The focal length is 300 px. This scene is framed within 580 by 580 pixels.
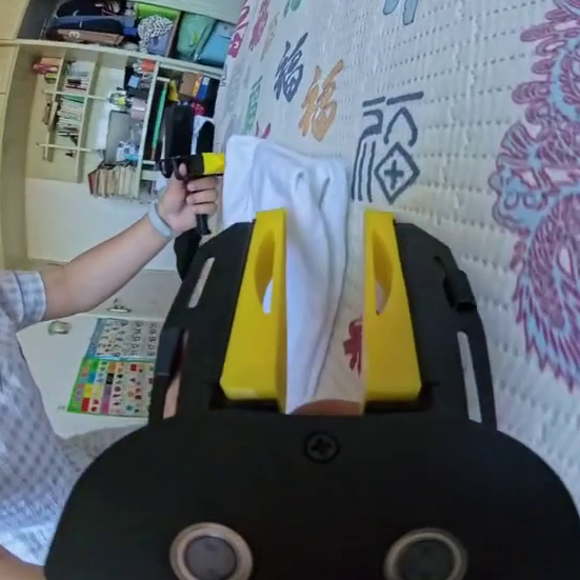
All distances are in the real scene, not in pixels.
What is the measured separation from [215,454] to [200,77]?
2.452 meters

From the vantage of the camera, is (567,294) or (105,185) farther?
(105,185)

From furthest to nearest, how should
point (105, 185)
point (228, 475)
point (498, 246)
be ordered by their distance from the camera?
1. point (105, 185)
2. point (498, 246)
3. point (228, 475)

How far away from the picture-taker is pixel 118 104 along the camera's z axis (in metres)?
1.930

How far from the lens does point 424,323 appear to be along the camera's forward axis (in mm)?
74

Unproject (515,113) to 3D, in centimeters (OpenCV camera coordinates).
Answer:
(7.5, -5.5, 6.8)

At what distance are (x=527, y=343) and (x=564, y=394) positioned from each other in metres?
0.021

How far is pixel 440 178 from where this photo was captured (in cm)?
10.3

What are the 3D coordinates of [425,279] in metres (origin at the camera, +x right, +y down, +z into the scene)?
(0.040, -0.002, 0.083)

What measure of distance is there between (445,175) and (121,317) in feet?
8.070

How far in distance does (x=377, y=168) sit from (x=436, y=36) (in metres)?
0.073

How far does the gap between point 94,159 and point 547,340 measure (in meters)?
3.001

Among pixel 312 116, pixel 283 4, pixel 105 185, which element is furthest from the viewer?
pixel 105 185

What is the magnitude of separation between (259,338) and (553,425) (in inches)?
3.73

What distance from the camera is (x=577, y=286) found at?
0.196 ft

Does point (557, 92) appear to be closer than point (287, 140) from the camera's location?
Yes

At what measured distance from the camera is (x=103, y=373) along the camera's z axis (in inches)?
62.59

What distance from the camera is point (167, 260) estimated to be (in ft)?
9.547

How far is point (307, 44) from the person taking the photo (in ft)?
0.679

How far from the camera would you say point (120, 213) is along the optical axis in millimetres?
2498

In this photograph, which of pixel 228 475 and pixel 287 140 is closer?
pixel 228 475

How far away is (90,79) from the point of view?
1.756 metres

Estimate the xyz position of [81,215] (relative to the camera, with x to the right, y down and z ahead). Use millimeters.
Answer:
(-1988, -584, 2379)
